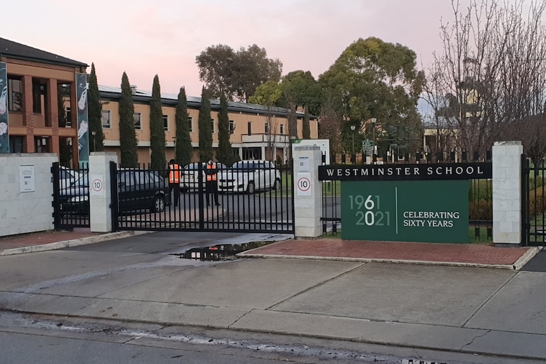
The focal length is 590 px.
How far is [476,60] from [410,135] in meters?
37.4

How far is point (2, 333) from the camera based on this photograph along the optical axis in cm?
738

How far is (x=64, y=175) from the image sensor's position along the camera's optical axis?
17078 millimetres

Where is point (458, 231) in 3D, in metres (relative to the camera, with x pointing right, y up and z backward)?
(3.76, -1.00, -11.86)

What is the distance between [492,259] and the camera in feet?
33.7

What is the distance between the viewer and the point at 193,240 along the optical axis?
48.4 ft

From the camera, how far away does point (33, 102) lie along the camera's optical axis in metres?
40.4

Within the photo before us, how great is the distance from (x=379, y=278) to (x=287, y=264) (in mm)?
2065

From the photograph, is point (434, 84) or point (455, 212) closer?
point (455, 212)

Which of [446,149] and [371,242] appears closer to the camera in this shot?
[371,242]

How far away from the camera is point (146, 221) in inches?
602

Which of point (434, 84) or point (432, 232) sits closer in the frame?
point (432, 232)

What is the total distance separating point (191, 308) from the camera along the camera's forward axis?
26.6 feet

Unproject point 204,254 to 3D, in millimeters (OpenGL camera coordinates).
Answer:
(-1456, -1544, -12531)

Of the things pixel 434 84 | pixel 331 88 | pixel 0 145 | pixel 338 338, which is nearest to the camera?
pixel 338 338

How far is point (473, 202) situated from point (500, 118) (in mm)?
4339

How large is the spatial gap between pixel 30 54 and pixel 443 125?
2941cm

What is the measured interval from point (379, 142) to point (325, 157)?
162 feet

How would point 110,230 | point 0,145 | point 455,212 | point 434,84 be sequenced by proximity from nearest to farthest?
point 455,212 < point 110,230 < point 434,84 < point 0,145

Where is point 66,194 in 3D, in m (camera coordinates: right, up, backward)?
(-5.74, -0.35, -16.27)

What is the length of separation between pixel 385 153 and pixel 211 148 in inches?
1652

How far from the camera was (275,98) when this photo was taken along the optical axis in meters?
72.4

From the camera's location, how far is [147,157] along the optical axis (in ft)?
174
